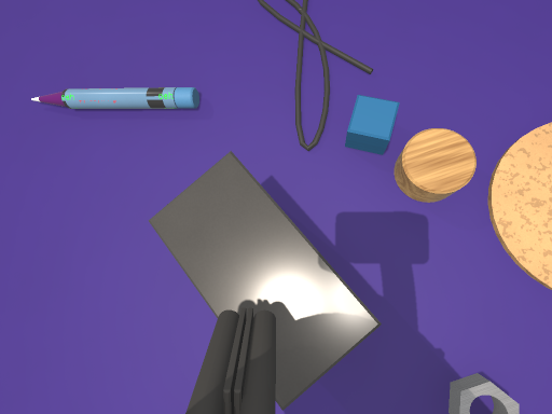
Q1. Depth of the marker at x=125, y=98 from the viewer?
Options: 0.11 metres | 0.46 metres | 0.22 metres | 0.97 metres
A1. 0.22 metres

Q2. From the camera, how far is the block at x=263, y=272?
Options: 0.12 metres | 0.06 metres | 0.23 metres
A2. 0.12 metres

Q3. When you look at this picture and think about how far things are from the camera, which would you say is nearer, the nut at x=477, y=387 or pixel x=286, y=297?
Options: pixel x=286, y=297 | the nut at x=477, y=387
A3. pixel x=286, y=297

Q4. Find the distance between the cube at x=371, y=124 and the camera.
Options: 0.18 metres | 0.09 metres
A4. 0.18 metres

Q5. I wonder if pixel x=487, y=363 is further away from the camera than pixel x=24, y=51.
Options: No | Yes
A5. No

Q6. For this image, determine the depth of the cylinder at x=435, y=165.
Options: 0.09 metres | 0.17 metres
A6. 0.17 metres

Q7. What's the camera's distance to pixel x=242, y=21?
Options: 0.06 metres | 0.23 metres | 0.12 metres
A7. 0.23 metres

